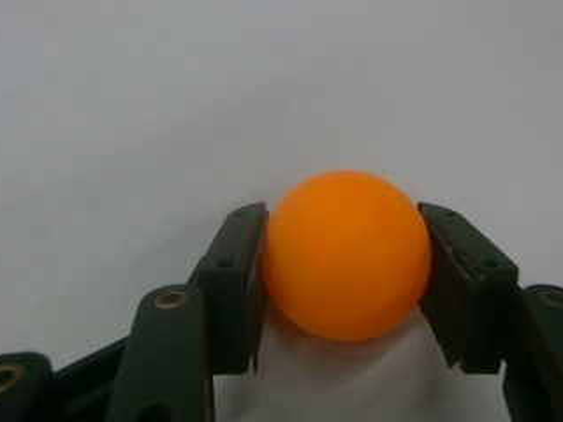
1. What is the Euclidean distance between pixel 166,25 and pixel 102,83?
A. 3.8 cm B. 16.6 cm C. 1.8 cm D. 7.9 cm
A
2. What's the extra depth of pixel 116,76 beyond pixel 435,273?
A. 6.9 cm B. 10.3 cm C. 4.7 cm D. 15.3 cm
A
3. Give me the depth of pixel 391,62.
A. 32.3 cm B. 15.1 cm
B
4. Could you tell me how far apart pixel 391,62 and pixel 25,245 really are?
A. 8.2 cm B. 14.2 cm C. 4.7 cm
B
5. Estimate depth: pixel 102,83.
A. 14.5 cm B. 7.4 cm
A
